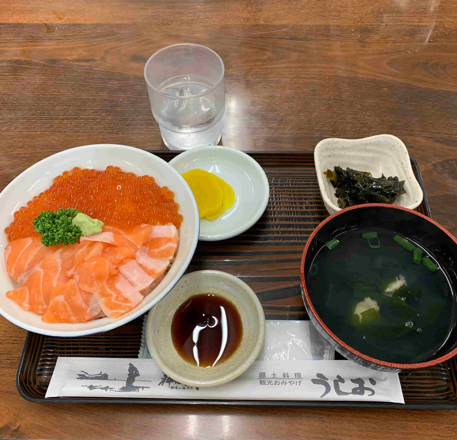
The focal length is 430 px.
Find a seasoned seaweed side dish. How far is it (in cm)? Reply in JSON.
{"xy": [363, 187], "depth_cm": 33.2}
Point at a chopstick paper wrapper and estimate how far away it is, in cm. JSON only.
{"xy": [240, 387], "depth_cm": 27.7}
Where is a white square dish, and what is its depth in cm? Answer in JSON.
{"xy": [367, 161], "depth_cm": 36.3}
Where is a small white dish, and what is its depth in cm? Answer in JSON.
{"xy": [167, 313], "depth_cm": 30.3}
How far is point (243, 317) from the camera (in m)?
0.30
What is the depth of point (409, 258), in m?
0.30
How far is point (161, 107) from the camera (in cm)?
36.1
